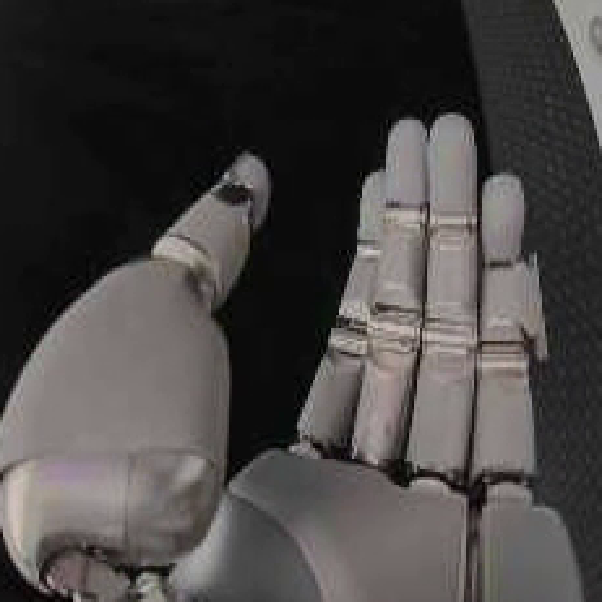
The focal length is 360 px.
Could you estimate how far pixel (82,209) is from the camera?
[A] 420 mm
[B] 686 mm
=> [B]
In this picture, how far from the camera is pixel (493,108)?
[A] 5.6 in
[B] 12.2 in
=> [B]
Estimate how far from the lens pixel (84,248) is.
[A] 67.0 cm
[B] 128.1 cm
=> [A]
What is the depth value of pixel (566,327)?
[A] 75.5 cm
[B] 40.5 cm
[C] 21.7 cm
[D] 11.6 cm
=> [C]
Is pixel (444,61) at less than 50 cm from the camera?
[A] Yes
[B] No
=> [B]
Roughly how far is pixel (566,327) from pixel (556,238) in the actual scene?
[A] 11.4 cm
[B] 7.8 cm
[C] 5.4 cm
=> [C]
